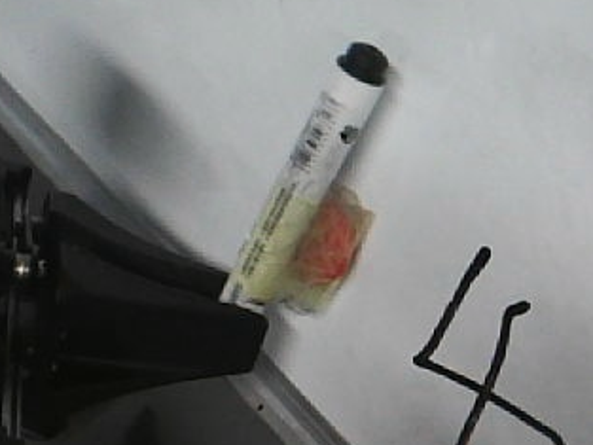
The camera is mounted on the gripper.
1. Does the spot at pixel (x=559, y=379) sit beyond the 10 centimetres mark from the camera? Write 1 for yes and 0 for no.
1
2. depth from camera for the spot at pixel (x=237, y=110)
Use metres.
Depth: 0.338 metres.
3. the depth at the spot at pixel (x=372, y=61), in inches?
Close to 10.8 inches.
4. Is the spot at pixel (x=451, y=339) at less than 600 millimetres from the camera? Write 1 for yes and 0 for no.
1
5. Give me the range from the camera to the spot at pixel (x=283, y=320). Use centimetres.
The spot at pixel (x=283, y=320) sits about 33.7 centimetres away.
